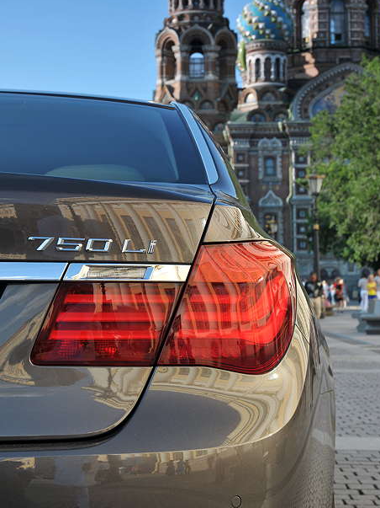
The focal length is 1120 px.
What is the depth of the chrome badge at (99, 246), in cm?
179.0
